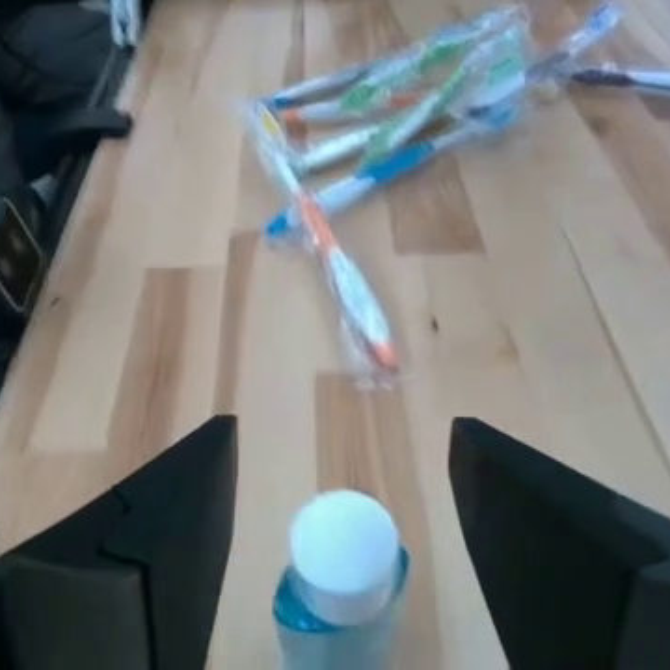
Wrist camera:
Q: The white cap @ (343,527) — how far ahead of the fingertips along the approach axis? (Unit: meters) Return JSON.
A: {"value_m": 0.009}
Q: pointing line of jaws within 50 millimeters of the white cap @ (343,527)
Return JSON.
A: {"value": true}
